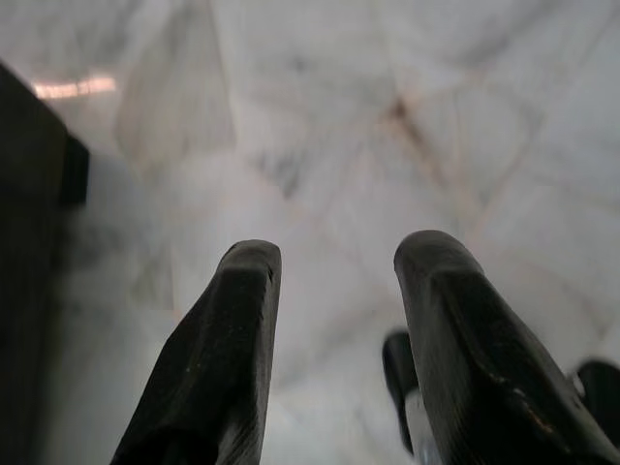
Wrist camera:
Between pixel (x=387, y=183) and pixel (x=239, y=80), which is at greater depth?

Pixel (x=239, y=80).

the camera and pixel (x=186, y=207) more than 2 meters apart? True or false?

False.

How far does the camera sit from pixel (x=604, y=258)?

0.632 meters.

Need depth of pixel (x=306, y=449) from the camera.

0.659 meters.

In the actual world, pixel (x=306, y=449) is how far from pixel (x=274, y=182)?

0.466 meters.

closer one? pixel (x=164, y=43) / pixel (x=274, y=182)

Pixel (x=274, y=182).

